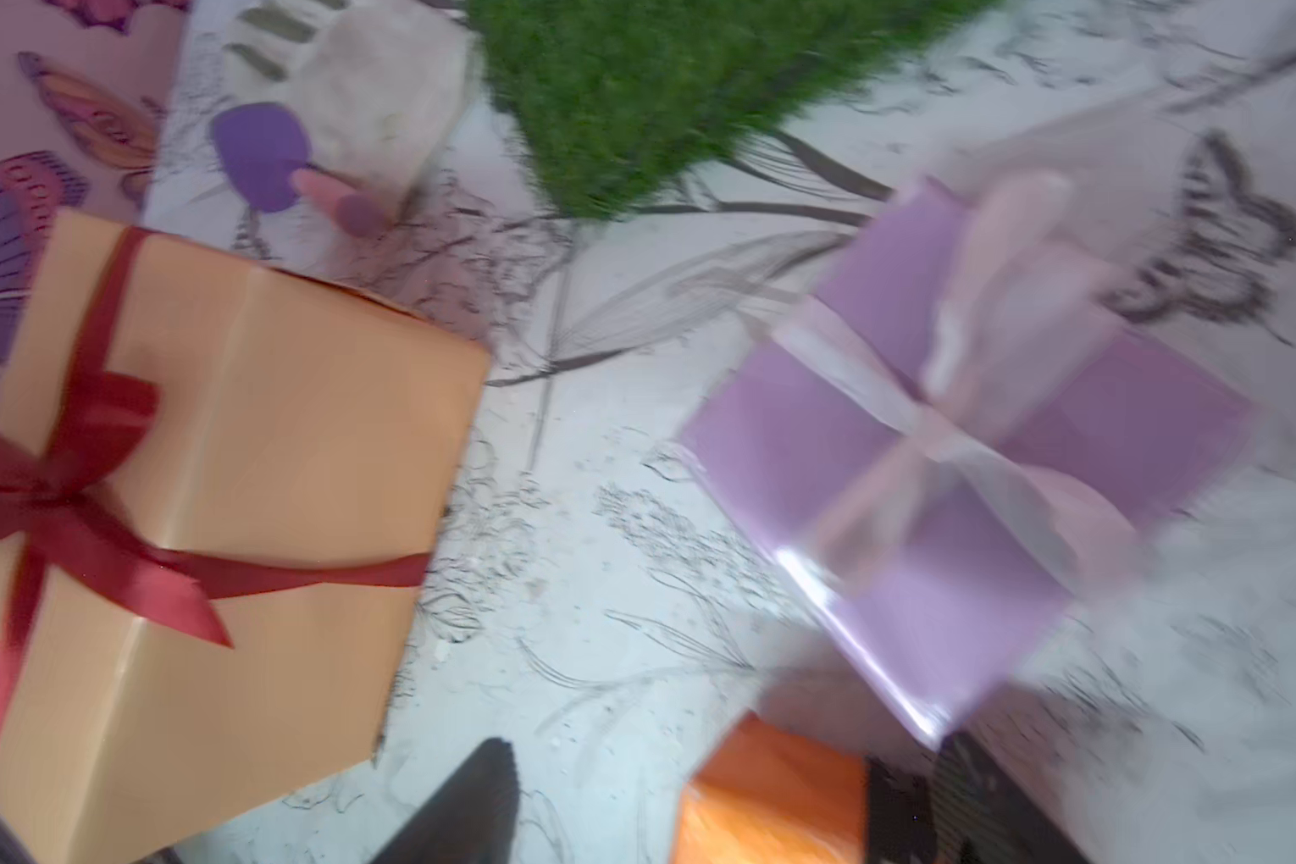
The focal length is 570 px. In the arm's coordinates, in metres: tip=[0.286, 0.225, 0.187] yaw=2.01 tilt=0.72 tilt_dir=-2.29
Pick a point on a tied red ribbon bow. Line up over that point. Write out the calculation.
Tied red ribbon bow: pixel (55, 494)
Where the gripper would land: (855, 637)
Error right in the image: about -0.297 m
Error up in the image: about 0.055 m
Image right, in the arm's axes = (cos(yaw), sin(yaw)) = (cos(2.01), sin(2.01)) = (-0.425, 0.905)
Image up, in the arm's axes = (-sin(yaw), cos(yaw)) = (-0.905, -0.425)
Move = error right * image right + error up * image up = -0.297 * (-0.425, 0.905) + 0.055 * (-0.905, -0.425) = (0.076, -0.292) m
Target = tip + move = (0.286, 0.225) + (0.076, -0.292) = (0.362, -0.067) m
Length of the move = sqrt(0.076^2 + (-0.292)^2) = 0.302 m
Lined up already (within 0.02 m)? 0.302 >= 0.02, so no
